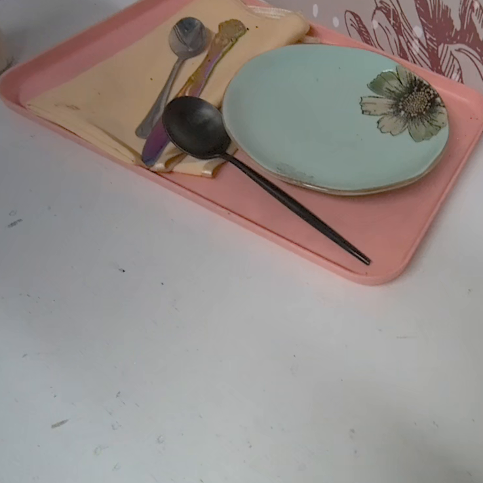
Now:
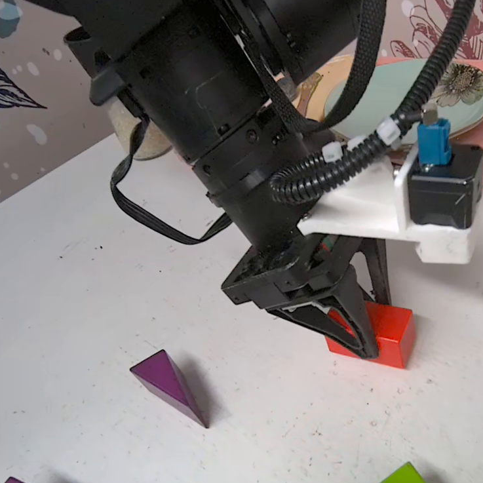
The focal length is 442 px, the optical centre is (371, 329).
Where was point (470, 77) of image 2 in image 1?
[426, 101]
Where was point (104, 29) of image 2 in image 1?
moved
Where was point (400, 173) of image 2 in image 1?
moved
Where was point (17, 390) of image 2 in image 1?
out of view
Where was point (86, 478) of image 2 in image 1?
out of view
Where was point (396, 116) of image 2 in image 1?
moved
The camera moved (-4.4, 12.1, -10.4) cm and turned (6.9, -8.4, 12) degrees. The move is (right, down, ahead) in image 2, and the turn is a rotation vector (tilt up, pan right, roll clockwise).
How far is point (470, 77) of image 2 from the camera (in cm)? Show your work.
Match in image 1: (426, 101)
Lens distortion: small, but non-square pixels can throw off triangulation
Depth ~ 53.5 cm
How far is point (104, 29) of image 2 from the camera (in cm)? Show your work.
Match in image 1: it moved, so can't triangulate
Depth ~ 17.0 cm
